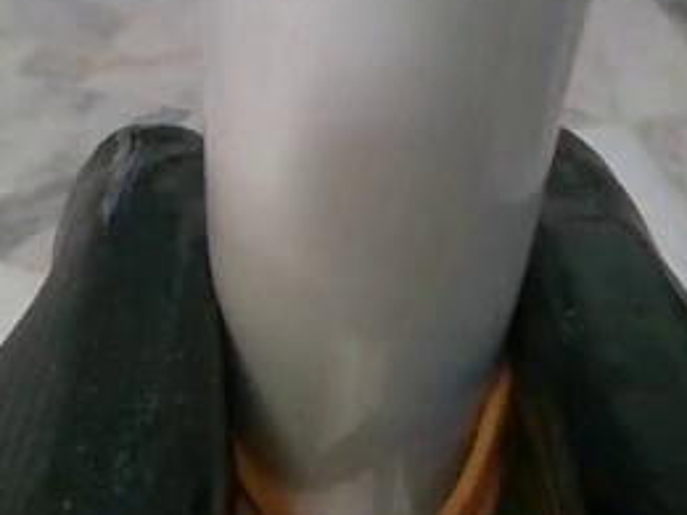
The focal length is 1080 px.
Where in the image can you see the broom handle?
(389, 3)

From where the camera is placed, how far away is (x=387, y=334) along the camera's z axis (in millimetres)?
65

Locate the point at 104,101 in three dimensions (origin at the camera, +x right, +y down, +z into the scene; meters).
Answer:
(-0.293, -0.191, 1.294)

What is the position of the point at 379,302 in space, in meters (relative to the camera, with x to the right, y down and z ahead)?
(0.002, 0.002, 0.064)

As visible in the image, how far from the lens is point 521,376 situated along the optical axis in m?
0.071

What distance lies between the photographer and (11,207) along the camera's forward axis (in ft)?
3.838

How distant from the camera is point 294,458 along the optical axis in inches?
2.89

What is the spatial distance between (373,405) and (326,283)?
0.010 meters

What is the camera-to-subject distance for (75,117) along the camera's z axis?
4.180 ft

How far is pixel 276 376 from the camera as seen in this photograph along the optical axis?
0.070 meters

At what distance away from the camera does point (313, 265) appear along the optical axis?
0.206 ft

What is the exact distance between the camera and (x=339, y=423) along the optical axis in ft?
0.232
